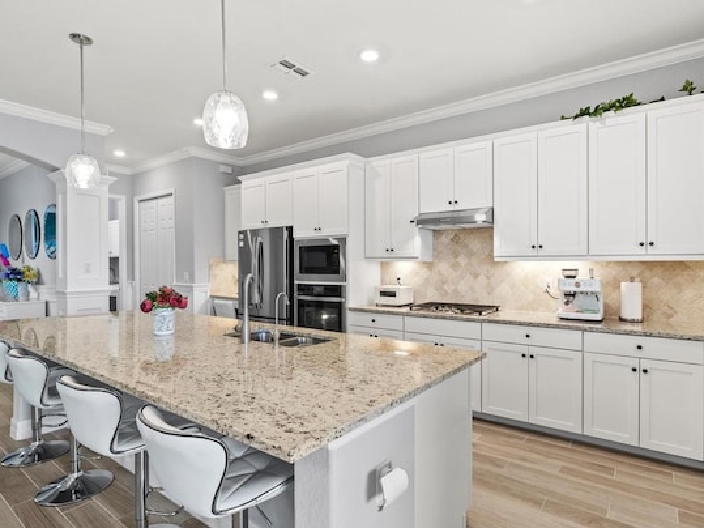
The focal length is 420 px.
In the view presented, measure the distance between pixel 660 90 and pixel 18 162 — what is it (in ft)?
27.6

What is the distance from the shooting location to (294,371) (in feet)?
5.83

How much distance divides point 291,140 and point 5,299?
213 inches

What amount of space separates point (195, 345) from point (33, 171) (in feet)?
20.2

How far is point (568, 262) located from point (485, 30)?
190 cm

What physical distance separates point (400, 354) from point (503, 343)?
61.1 inches

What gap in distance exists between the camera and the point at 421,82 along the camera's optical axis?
3528mm

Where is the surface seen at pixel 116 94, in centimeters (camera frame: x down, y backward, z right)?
(-152, -388, -212)

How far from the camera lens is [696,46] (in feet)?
9.22

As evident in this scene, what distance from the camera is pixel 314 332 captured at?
2737mm

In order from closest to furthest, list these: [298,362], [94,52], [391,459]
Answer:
[391,459] → [298,362] → [94,52]

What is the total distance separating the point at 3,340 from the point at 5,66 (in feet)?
7.03

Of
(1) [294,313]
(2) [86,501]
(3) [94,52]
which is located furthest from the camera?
(1) [294,313]

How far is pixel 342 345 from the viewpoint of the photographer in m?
2.32

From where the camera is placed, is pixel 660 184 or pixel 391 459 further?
pixel 660 184

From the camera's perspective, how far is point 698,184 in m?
2.64

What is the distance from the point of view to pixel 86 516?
224cm

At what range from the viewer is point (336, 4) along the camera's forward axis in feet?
8.18

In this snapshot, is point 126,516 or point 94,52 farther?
point 94,52

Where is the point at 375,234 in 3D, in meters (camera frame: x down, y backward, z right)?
(-0.30, -4.29, 0.25)

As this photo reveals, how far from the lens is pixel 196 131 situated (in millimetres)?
4882

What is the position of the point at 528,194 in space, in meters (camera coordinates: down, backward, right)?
(-0.57, -3.34, 1.44)

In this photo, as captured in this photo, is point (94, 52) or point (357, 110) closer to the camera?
point (94, 52)
